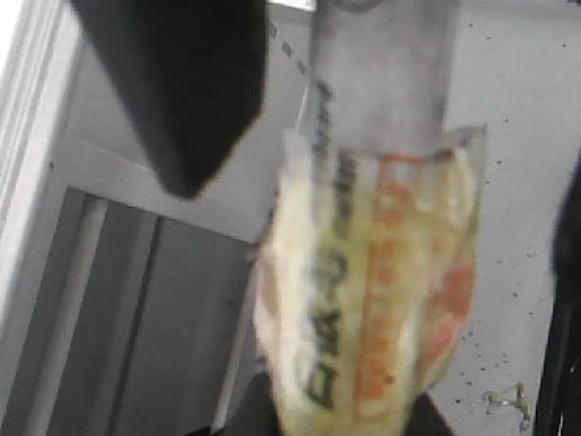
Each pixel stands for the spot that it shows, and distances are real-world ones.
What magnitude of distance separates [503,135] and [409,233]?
0.97 m

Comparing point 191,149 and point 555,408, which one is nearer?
point 191,149

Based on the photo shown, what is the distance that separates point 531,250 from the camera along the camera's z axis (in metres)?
0.96

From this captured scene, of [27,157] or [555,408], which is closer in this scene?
[27,157]

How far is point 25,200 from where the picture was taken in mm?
229

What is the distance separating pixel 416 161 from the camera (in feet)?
0.26

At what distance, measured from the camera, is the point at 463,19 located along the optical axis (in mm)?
1038

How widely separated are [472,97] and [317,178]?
0.99 metres

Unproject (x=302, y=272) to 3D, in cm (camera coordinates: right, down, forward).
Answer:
(0.1, 0.6, 8.6)

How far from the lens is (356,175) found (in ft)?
0.26

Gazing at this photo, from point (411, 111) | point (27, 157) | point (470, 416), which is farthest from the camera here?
point (470, 416)

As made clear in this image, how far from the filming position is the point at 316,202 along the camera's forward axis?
0.270ft

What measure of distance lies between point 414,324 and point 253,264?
0.51 meters

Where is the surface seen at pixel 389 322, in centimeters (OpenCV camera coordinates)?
(1.1, 1.2, 8.6)

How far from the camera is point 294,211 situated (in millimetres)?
85

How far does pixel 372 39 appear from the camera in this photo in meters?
0.07

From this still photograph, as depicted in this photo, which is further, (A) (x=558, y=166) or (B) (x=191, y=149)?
(A) (x=558, y=166)

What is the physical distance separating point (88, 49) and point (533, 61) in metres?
0.87

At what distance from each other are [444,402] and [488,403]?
0.178 ft

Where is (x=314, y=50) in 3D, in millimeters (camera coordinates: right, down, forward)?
(2, -17, 78)

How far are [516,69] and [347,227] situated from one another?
997mm

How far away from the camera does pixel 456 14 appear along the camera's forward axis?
76 mm

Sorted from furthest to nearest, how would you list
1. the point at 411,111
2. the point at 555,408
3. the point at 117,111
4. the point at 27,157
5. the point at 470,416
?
the point at 470,416 → the point at 555,408 → the point at 117,111 → the point at 27,157 → the point at 411,111
